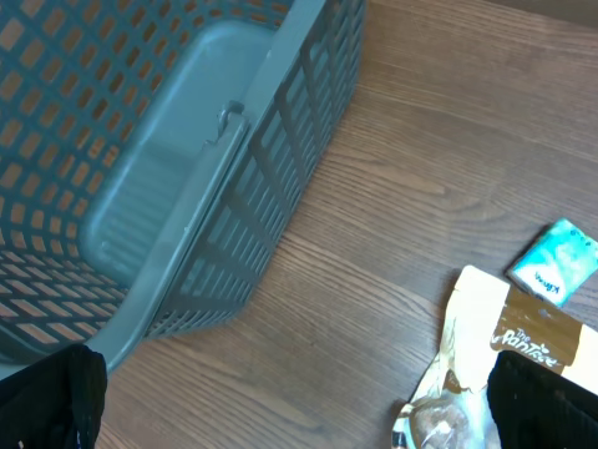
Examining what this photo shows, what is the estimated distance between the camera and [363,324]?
0.425 meters

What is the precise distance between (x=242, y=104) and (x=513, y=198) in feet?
1.149

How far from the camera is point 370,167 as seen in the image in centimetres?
47.2

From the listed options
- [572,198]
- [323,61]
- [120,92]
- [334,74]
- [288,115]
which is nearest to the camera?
[288,115]

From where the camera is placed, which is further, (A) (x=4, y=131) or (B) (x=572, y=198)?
(B) (x=572, y=198)

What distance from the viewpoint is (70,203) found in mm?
452

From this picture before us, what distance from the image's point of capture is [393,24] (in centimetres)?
52.3

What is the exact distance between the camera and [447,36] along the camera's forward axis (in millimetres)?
505

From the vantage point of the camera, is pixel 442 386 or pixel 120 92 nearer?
pixel 442 386

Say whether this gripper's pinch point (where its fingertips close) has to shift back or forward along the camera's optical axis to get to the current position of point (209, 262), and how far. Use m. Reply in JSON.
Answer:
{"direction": "forward", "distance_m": 0.169}

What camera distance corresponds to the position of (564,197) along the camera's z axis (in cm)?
42.6

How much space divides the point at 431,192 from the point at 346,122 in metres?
0.132

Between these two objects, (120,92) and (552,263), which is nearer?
(552,263)

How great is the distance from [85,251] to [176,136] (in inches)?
6.87

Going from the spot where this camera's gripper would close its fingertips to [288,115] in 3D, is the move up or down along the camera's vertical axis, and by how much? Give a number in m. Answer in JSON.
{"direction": "up", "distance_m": 0.107}

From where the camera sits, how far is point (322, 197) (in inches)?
18.58

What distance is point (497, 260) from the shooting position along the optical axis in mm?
421

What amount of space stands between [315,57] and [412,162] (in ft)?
0.756

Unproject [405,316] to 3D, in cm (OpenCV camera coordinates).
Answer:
(11.0, 9.5, 42.0)

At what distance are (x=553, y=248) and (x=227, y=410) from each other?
1.195 ft

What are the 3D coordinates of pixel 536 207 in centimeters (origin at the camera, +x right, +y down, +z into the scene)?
(25.1, -1.8, 42.9)

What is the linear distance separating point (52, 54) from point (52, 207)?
157mm

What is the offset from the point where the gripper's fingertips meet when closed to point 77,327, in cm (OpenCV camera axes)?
(-15.6, 4.0, 19.1)

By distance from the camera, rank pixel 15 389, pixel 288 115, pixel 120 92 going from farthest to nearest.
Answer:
1. pixel 120 92
2. pixel 288 115
3. pixel 15 389

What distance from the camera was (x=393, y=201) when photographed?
45.7 centimetres

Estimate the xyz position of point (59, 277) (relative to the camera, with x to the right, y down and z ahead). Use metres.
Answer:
(-0.223, 0.049, 0.370)

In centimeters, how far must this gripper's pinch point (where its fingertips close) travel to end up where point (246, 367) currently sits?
36.3
